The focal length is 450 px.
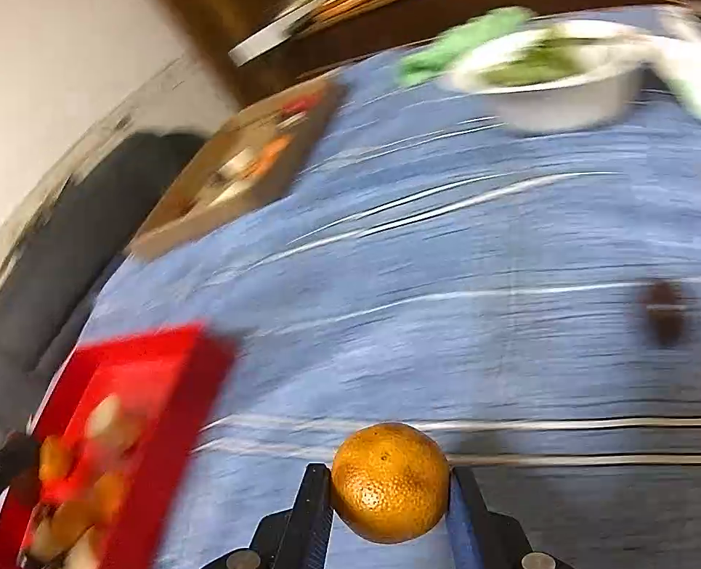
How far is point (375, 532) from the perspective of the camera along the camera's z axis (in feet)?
0.33

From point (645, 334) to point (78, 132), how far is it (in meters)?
1.64

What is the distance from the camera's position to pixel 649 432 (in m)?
0.13

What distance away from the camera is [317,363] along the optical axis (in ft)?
0.79

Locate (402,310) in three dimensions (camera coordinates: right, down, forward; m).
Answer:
(0.027, 0.014, 0.235)

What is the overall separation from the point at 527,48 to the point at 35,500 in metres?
0.58

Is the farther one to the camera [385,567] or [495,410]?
[495,410]

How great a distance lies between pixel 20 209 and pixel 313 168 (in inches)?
50.14

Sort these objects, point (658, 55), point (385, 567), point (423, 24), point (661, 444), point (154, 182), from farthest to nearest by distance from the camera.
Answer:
point (154, 182)
point (423, 24)
point (658, 55)
point (385, 567)
point (661, 444)

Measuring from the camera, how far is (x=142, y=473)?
0.21m

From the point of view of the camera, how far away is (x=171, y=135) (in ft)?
4.29

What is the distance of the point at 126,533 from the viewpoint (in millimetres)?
191

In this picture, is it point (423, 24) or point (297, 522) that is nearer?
point (297, 522)

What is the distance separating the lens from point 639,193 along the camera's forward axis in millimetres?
200

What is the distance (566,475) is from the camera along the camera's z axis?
0.13 metres

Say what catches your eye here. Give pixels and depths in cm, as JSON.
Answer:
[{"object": "dark brown fruit", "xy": [665, 313], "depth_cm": 13.6}, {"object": "green cloth", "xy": [464, 39], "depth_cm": 46.0}, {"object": "red tray", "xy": [173, 384], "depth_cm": 24.2}, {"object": "orange", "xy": [389, 483], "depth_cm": 10.0}]

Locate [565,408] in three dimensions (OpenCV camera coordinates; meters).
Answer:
(0.083, 0.046, 0.152)

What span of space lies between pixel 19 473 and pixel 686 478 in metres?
0.32
